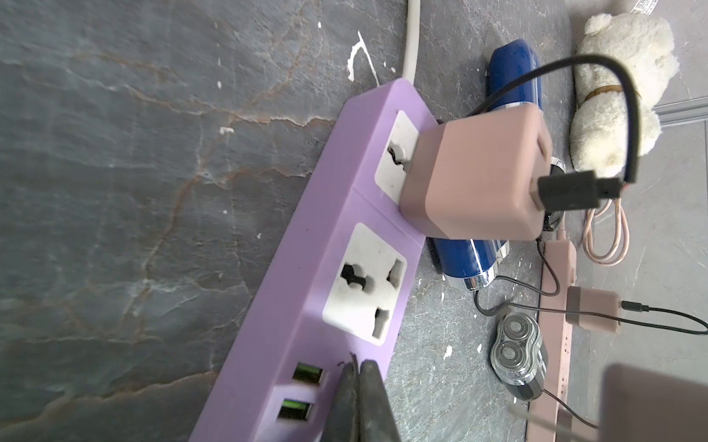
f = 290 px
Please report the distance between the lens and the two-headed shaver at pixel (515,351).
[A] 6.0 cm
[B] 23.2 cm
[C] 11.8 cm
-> [B] 23.2 cm
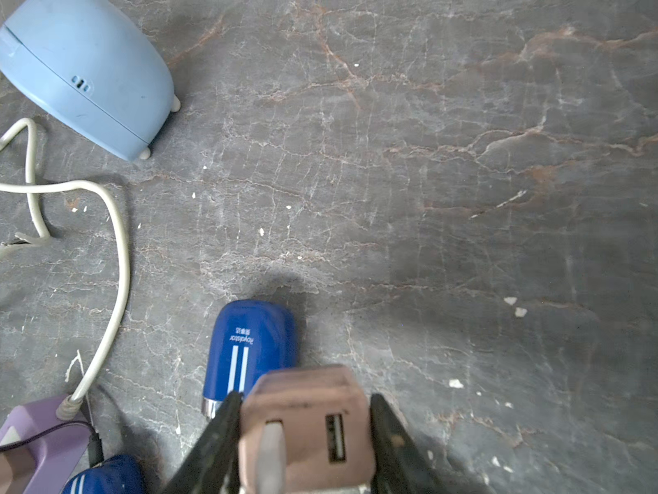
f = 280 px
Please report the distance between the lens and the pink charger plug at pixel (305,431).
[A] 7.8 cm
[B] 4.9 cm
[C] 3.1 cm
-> [A] 7.8 cm
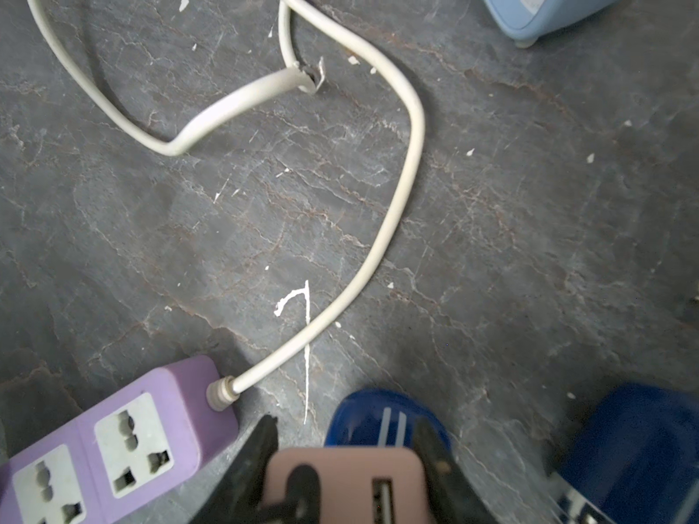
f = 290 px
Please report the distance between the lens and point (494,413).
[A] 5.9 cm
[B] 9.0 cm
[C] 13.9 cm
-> [C] 13.9 cm
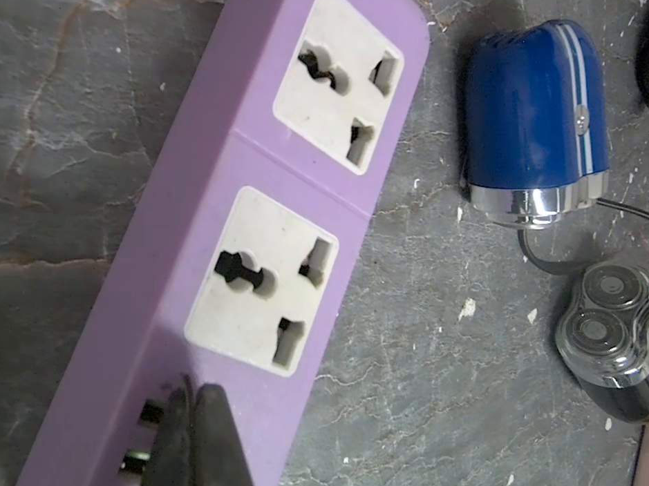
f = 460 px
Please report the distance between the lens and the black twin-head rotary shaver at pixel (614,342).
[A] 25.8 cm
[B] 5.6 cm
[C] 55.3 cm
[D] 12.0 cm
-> [A] 25.8 cm
